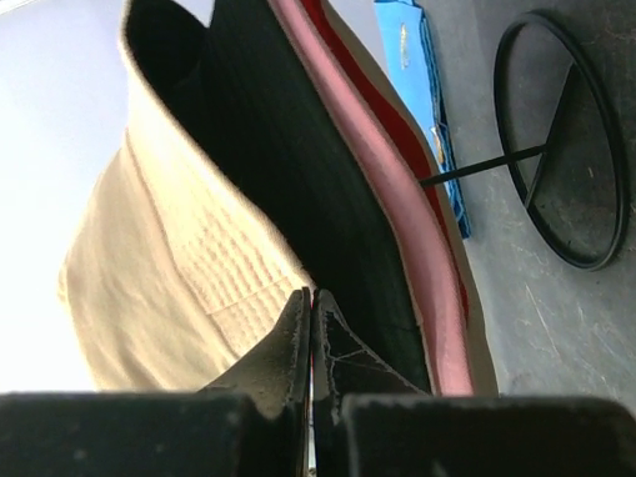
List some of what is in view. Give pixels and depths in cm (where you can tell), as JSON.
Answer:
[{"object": "black hat", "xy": [294, 200], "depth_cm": 16.3}, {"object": "black wire ring stand", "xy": [562, 137]}, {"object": "pink hat", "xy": [389, 187], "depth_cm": 14.4}, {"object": "beige hat", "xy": [169, 262], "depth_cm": 20.2}]

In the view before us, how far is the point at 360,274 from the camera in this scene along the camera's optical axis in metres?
0.150

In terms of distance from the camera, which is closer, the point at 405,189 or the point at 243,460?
the point at 243,460

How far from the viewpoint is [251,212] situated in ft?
0.515

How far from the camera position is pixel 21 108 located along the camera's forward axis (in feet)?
2.409

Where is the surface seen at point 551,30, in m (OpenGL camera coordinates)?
(0.109, 0.097, -0.228)

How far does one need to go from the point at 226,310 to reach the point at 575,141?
0.625ft

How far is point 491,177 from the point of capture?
0.410 m

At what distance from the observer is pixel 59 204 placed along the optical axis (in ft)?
2.635

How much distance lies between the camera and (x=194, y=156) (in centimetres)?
16.5

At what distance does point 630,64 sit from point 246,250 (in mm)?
159

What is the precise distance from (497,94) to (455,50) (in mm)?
95

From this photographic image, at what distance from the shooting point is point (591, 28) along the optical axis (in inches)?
7.92

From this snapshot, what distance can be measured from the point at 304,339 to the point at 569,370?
1.086 ft

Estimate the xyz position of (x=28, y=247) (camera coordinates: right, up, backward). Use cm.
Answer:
(-50.0, -1.6, -83.4)

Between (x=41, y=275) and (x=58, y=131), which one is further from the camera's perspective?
(x=41, y=275)

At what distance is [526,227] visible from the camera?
0.362 m

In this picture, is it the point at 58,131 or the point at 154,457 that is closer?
the point at 154,457
